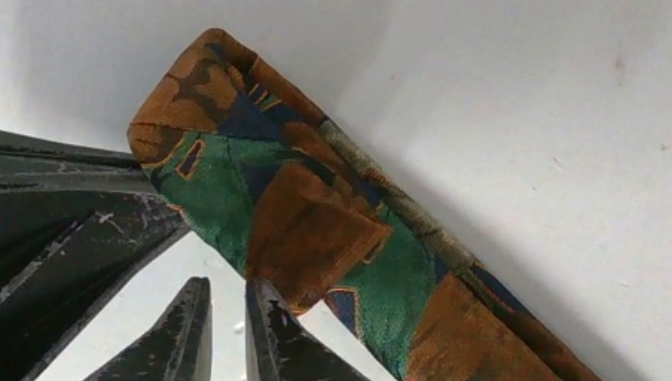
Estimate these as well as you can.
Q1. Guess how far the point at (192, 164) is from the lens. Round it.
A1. About 0.14 meters.

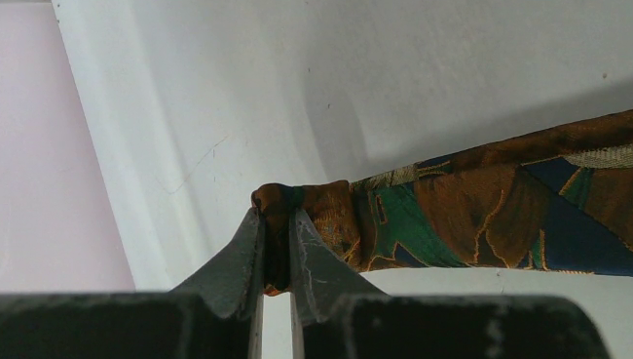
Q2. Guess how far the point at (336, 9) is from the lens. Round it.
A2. About 0.17 meters.

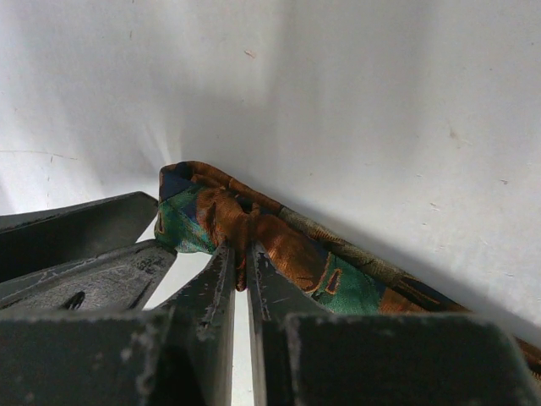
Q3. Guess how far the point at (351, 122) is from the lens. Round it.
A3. About 0.12 meters.

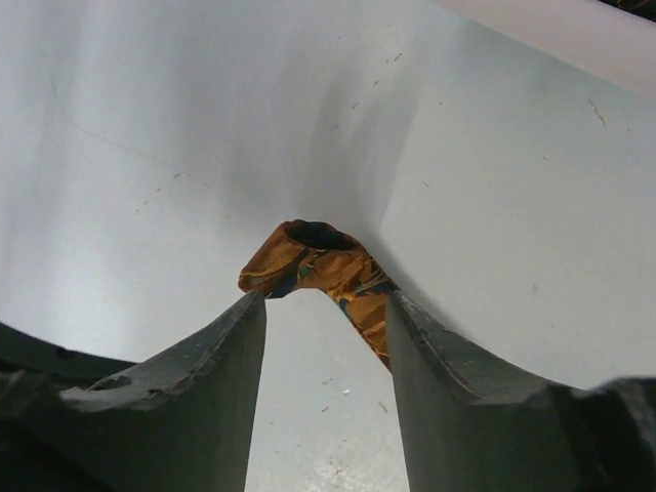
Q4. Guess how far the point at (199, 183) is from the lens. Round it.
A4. About 0.28 meters.

